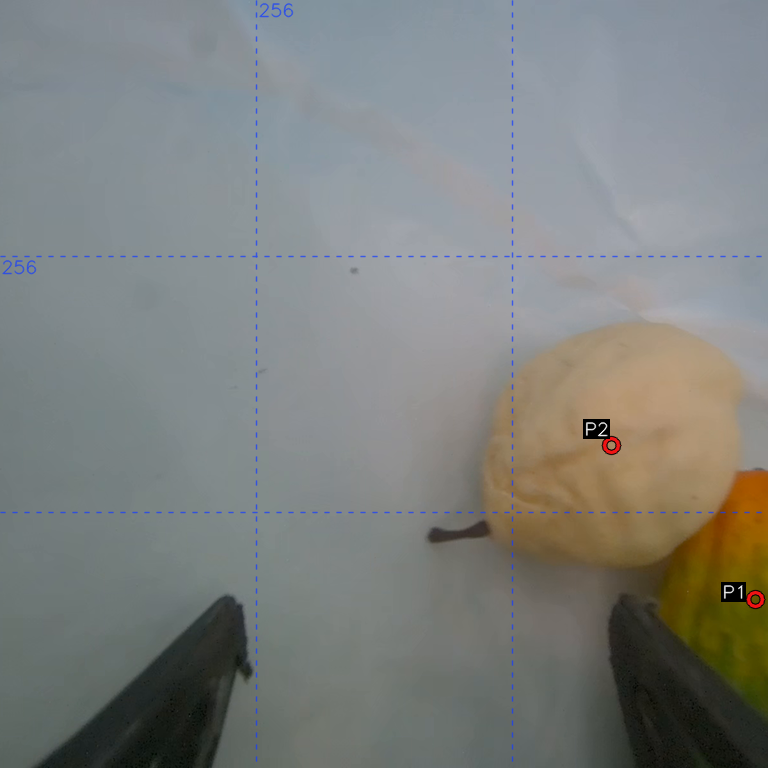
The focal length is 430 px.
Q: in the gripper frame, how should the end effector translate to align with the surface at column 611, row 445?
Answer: That's 4.8 centimetres to the right and 2.3 centimetres up.
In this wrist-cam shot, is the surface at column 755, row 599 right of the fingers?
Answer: yep
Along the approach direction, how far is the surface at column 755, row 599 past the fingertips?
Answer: 0.8 centimetres in the pointing direction.
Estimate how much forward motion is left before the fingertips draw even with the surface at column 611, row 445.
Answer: 2.6 centimetres along the approach axis.
